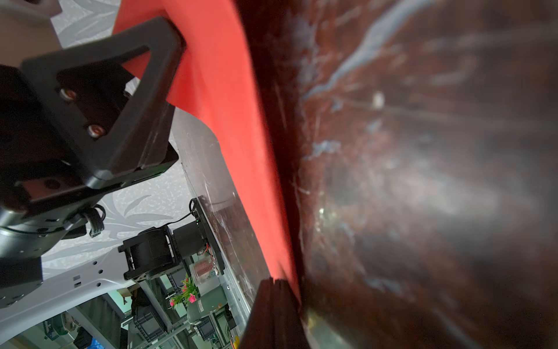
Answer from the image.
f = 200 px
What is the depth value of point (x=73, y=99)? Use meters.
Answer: Somewhere near 0.102 meters.
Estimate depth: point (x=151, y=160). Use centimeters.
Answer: 13.2 centimeters or so.
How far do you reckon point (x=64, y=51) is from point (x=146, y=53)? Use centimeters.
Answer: Around 4.0 centimeters, point to point.
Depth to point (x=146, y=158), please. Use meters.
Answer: It's about 0.126 meters away.
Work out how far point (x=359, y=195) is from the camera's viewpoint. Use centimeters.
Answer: That's 3.9 centimeters.
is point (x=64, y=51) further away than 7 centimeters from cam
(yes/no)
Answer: Yes
